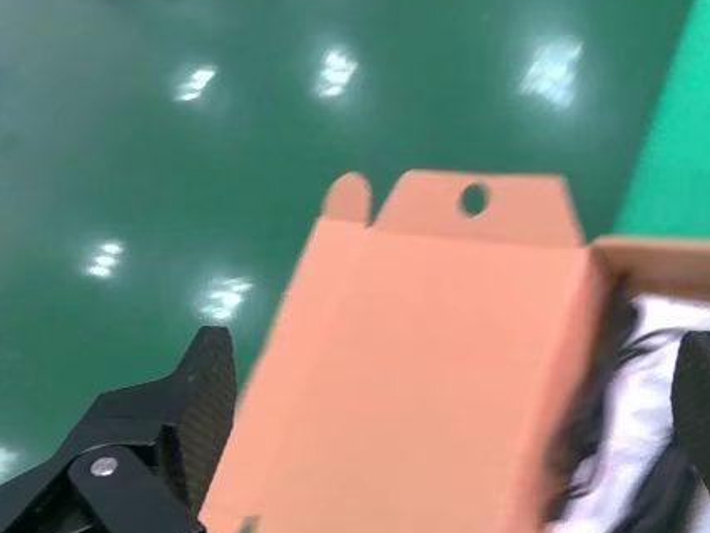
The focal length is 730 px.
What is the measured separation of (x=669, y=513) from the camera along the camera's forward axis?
37.4 cm

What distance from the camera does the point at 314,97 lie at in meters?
0.713

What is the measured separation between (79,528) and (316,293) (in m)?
0.453

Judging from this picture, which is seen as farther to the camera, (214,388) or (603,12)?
(603,12)

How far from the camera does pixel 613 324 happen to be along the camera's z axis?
0.438 metres

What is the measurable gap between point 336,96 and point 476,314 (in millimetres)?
316

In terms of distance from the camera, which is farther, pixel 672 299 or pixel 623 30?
pixel 623 30

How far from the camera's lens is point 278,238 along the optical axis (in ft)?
2.156

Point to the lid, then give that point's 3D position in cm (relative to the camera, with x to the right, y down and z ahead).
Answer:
(406, 388), at (3.4, 8.0, 47.2)

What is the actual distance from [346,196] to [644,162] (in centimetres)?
24.8

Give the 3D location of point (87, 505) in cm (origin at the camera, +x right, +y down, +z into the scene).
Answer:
(-3.7, 3.3, 10.1)

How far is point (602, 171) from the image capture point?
497 millimetres

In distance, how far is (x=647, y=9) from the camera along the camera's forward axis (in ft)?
1.757

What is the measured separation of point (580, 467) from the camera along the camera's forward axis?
41.2 cm

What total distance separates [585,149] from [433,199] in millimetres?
117

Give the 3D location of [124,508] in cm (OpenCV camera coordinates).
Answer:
(-3.1, 3.3, 9.9)

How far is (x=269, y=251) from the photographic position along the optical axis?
0.655 m

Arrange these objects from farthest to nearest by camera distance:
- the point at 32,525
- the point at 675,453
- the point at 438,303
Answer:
the point at 438,303
the point at 675,453
the point at 32,525
